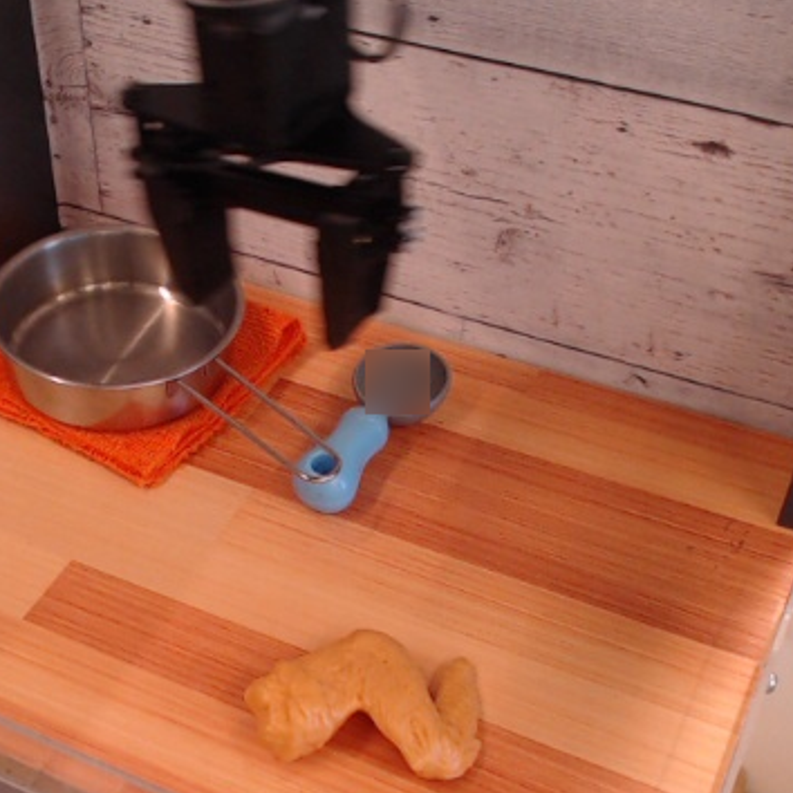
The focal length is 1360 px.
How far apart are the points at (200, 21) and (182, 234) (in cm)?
8.3
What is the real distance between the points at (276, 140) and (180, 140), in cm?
4.7
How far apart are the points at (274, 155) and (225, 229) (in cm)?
6.6
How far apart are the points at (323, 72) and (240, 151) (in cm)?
3.5
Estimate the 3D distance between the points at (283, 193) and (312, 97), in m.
0.030
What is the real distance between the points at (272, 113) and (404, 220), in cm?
5.0
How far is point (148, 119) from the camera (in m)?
0.429
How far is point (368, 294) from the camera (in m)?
0.446
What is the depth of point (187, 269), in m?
0.456
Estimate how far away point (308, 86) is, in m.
0.403
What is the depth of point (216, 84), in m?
0.399
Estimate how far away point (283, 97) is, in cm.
39.4
